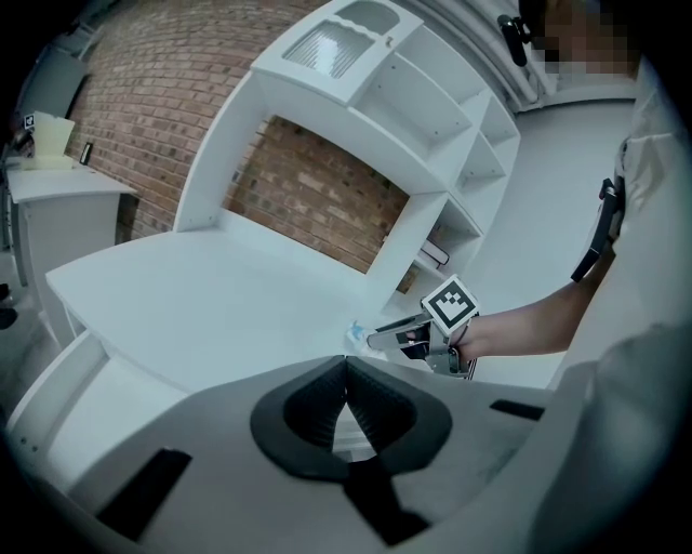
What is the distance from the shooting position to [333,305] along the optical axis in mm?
479

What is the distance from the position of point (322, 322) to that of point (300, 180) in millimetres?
593

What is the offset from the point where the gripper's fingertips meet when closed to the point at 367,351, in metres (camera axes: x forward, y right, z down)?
(0.180, 0.032, 0.086)

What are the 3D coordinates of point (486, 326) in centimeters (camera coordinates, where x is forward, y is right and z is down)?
(20.4, 21.9, 7.7)

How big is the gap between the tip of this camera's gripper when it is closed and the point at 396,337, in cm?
18.5

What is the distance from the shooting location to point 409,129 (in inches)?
22.00

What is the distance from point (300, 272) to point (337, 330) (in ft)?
1.008

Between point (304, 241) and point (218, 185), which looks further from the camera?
point (304, 241)

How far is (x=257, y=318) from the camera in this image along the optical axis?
0.881 feet

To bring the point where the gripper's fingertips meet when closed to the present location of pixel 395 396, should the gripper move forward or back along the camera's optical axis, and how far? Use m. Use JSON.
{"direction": "back", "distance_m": 0.051}

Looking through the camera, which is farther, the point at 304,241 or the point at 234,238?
the point at 304,241

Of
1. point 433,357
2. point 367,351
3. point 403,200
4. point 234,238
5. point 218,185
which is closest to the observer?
point 433,357

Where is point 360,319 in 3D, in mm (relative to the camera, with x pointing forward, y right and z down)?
(481, 45, 129)

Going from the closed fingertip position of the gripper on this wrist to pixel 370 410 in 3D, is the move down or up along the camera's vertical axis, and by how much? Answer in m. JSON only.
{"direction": "down", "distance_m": 0.018}

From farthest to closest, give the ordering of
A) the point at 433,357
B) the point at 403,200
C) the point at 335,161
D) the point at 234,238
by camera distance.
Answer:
the point at 403,200 → the point at 335,161 → the point at 234,238 → the point at 433,357

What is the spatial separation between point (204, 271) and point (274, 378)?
0.353 meters

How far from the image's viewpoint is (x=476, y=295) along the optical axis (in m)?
0.807

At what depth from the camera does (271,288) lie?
15.19 inches

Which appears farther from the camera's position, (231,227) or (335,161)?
(335,161)

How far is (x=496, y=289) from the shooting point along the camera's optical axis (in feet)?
2.329

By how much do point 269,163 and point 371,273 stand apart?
64.3cm

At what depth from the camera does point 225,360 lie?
166mm

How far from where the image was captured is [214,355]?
16.2 cm

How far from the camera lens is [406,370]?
7.9 centimetres

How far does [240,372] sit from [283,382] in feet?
0.520

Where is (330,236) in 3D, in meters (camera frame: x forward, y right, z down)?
(0.736, -0.070, -0.187)

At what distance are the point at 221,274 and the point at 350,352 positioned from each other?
32.9 centimetres
